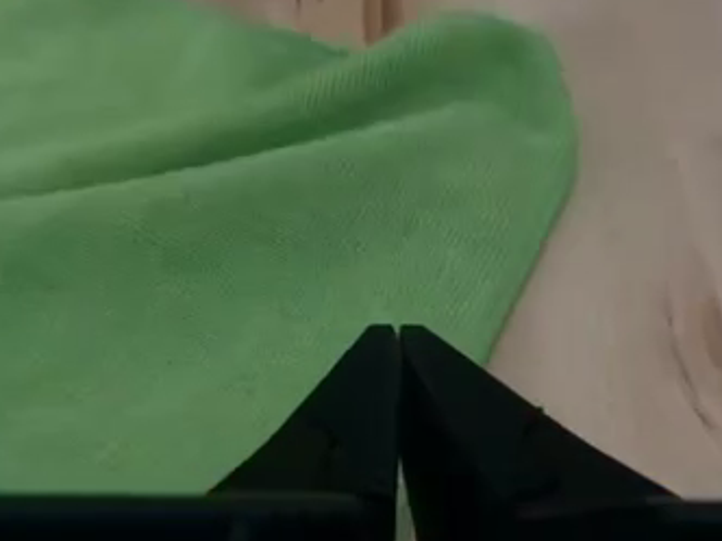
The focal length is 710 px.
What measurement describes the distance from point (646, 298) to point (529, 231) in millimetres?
37

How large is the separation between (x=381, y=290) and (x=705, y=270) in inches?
3.66

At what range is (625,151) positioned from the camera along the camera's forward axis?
0.23 metres

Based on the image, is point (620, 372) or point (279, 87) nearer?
point (620, 372)

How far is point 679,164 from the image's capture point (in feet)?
0.74

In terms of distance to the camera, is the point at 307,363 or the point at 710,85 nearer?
the point at 307,363

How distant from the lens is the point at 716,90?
0.793ft

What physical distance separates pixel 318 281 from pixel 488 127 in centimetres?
7.6

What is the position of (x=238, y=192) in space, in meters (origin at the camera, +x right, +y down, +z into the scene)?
(-0.037, -0.024, 0.209)

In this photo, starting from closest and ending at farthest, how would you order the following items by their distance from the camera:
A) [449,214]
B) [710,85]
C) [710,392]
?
[710,392] → [449,214] → [710,85]

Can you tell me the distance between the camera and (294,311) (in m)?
0.20

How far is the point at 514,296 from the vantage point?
19.9 centimetres

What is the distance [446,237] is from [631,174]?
0.07 m

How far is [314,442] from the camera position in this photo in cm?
6.9

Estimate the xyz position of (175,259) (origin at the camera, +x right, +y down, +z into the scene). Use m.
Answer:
(-0.054, -0.003, 0.202)

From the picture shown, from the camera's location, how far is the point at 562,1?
0.898 ft

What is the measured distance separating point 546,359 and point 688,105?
0.366 feet

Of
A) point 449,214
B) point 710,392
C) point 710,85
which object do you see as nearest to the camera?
point 710,392

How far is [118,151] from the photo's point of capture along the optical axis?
0.743 feet

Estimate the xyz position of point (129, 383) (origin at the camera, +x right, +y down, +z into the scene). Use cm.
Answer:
(-6.1, 3.0, 18.6)

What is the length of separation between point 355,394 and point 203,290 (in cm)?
12.7

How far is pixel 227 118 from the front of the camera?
0.23 metres

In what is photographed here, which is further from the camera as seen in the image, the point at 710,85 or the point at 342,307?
the point at 710,85
